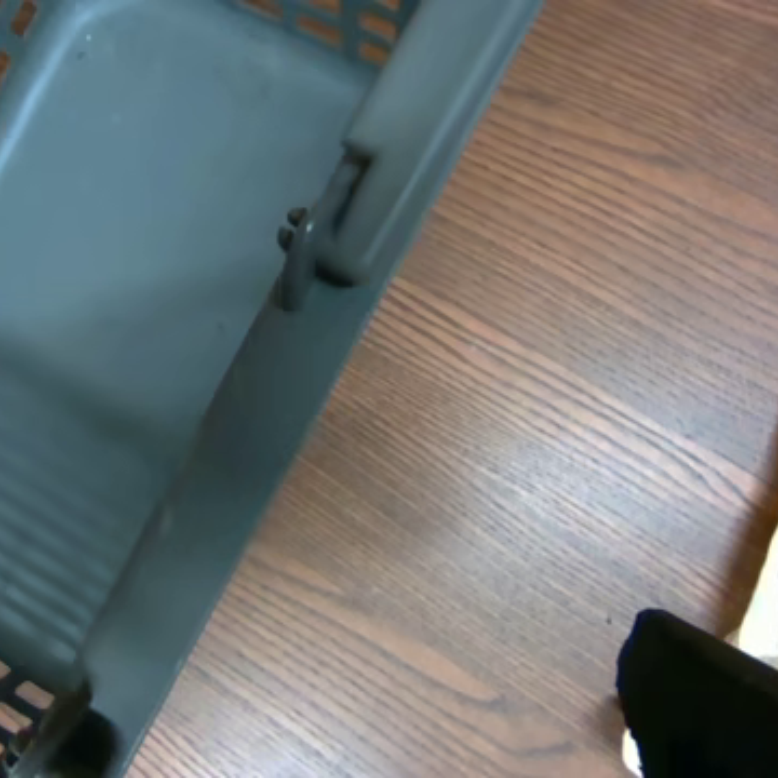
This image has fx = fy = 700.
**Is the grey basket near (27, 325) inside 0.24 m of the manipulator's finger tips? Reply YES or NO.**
NO.

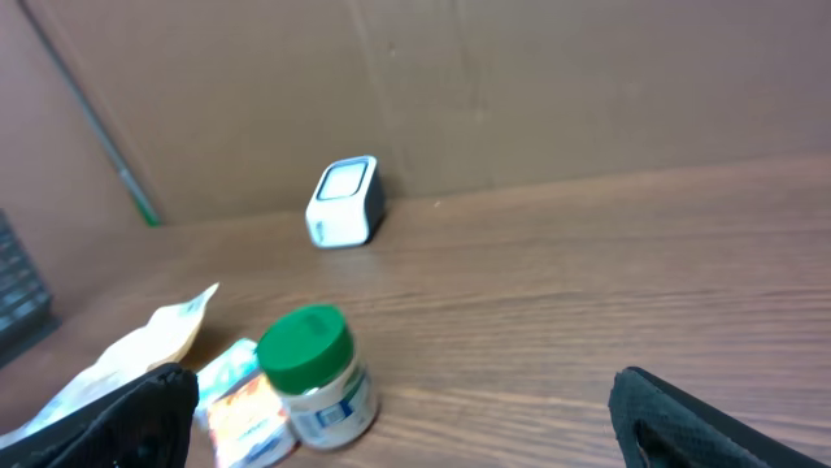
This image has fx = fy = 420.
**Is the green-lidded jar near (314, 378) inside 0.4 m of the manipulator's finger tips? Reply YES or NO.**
YES.

